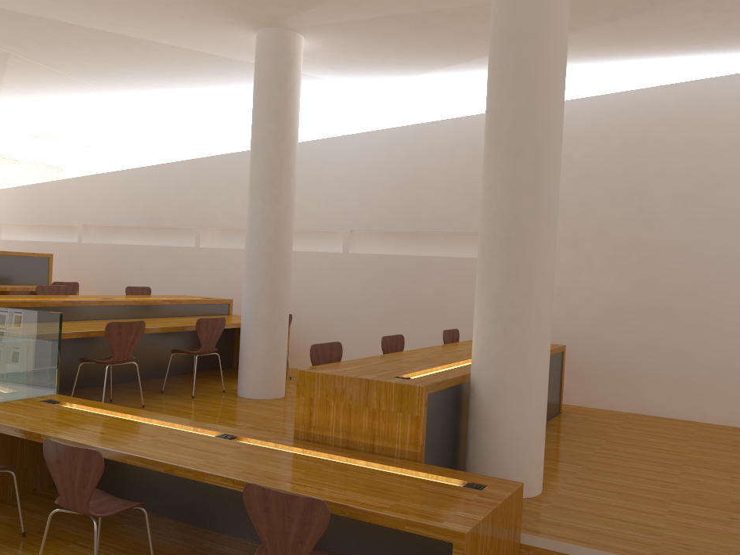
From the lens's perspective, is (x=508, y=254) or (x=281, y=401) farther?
(x=281, y=401)

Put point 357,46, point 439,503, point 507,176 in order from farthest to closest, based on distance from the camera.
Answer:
point 357,46
point 507,176
point 439,503

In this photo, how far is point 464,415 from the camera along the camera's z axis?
401 cm

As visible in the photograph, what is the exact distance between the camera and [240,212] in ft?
28.2

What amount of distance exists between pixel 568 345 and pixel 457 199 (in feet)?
6.13

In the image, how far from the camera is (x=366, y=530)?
11.5 ft

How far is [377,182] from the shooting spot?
25.3 ft

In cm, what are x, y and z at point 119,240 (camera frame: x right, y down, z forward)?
(-356, -52, 989)

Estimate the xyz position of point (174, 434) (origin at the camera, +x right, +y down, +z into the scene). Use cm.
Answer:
(-105, 84, 373)

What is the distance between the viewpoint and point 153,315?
6.89 m

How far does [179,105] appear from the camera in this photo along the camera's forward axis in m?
9.14

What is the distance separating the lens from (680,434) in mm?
5551

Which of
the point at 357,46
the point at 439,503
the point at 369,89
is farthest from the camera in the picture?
the point at 369,89

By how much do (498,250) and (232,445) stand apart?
173 centimetres

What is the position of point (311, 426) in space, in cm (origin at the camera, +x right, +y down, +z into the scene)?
(-32, 80, 374)

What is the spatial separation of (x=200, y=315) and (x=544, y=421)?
467 cm

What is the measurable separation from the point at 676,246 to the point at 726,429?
1.63 m

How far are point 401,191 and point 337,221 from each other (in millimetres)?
850

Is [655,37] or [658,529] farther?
[655,37]

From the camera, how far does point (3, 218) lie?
35.3ft

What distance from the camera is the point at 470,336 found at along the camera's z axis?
7165 millimetres

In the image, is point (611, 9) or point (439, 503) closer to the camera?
point (439, 503)

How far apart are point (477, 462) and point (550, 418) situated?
7.69 feet
